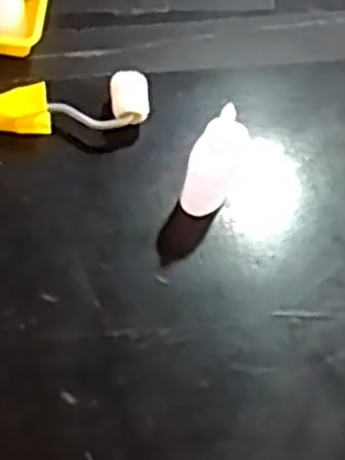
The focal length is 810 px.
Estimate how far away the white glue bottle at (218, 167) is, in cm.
50.6
